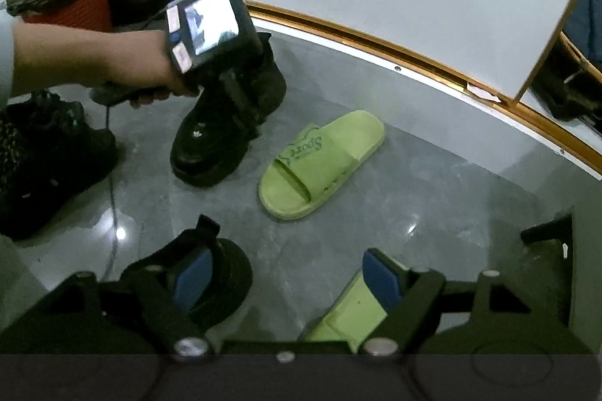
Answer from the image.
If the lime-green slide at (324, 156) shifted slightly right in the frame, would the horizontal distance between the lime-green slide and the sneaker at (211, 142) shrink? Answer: no
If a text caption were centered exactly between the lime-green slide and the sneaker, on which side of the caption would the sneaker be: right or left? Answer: left
